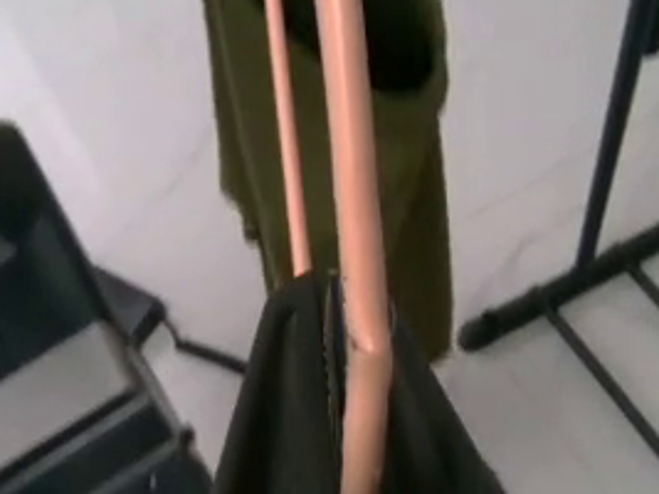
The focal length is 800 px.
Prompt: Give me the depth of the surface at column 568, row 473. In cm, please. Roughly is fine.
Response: 108

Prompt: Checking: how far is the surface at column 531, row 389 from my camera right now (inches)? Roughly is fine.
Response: 46

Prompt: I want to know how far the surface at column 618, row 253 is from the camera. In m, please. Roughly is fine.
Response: 1.23

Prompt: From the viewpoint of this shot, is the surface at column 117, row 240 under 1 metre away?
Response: no

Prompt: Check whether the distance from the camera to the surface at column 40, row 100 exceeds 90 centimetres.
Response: yes

